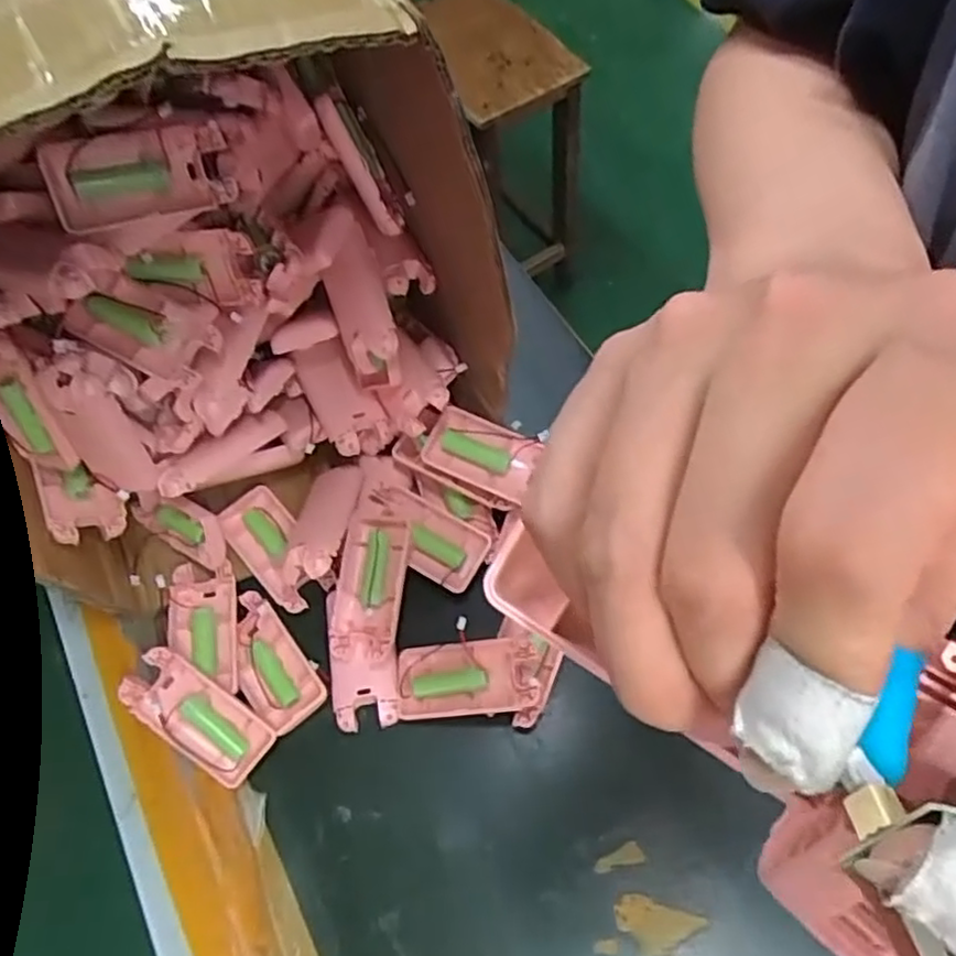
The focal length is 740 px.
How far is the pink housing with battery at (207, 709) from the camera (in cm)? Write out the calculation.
Edge pixels: (142, 656), (267, 753)
Physical span ≈ 9.9 cm
Apparent span = √((267 - 142)² + (753 - 656)²) = 158 px
Distance from the camera = focal length × physical span / apparent span = 740 × 9.9 / 158 = 46.4 cm
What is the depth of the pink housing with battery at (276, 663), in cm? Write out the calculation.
Edge pixels: (238, 598), (318, 709)
Physical span ≈ 9.2 cm
Apparent span = √((318 - 238)² + (709 - 598)²) = 137 px
Distance from the camera = focal length × physical span / apparent span = 740 × 9.2 / 137 = 49.7 cm
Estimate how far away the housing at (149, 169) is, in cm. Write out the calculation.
Edge pixels: (44, 182), (226, 147)
Physical span ≈ 10.3 cm
Apparent span = √((226 - 44)² + (182 - 147)²) = 185 px
Distance from the camera = focal length × physical span / apparent span = 740 × 10.3 / 185 = 41.2 cm
